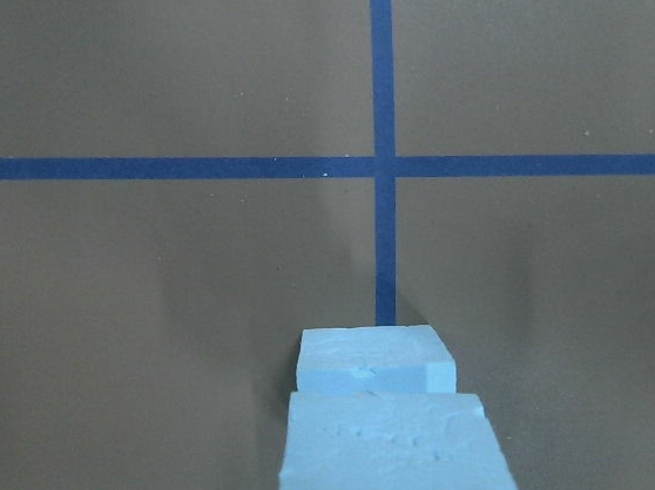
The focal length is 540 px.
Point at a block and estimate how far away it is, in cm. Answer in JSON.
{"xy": [364, 359], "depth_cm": 22.2}
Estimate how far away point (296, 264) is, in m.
0.262
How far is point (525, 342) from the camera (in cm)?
27.2
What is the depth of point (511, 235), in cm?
26.7
